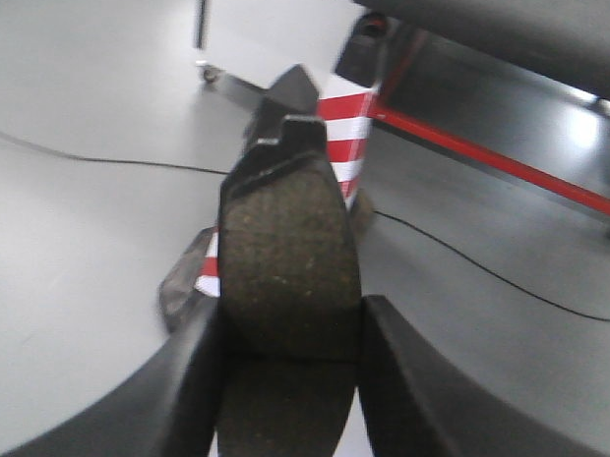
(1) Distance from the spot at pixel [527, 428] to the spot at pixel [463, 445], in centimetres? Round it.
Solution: Estimated: 1 centimetre.
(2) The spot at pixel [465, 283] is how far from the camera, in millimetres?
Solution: Somewhere near 1528 millimetres.
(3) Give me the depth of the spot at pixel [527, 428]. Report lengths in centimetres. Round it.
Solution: Roughly 8 centimetres from the viewpoint.
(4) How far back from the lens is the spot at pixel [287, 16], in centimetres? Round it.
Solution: Depth: 159 centimetres.
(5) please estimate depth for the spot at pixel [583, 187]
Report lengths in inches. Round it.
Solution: The camera is 77 inches from the spot at pixel [583, 187].
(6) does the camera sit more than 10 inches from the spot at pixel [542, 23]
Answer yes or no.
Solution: yes
